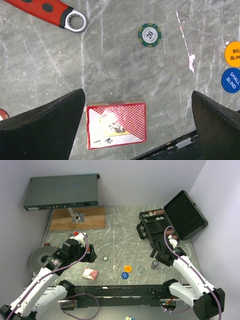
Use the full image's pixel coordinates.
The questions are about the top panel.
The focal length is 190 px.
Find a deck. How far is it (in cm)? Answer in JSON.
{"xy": [116, 125], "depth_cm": 28.8}
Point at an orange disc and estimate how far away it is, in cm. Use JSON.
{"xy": [235, 54], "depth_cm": 36.2}
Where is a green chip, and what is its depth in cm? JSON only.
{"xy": [149, 35], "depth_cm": 31.6}
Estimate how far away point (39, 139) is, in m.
0.09
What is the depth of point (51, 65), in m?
0.28
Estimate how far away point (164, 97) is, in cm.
32.9
